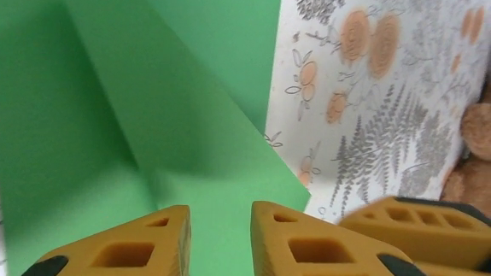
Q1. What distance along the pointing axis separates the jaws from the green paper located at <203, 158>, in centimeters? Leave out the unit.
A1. 2

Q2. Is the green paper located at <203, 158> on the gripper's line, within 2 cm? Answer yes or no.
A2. yes

